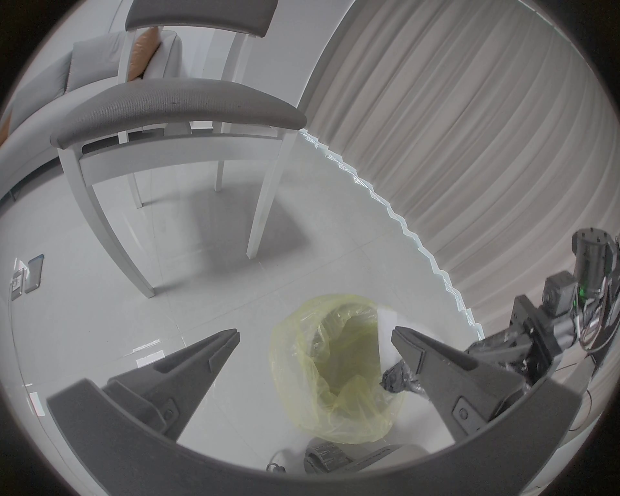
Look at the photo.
Input: Give the depth of point (438, 240) relative to the camera.
Output: Approx. 108.5 cm
Input: Out of point (358, 211) and point (377, 209), which is closer in?
Output: Point (358, 211)
Input: How far is point (216, 207) from me, looking through this camera?
Output: Approx. 60.6 cm
Input: what is distance of point (170, 316) to the camera
Output: Approx. 33.8 cm
Input: Give an estimate of the distance between point (216, 207) and point (170, 316).
Output: Approx. 43.5 cm
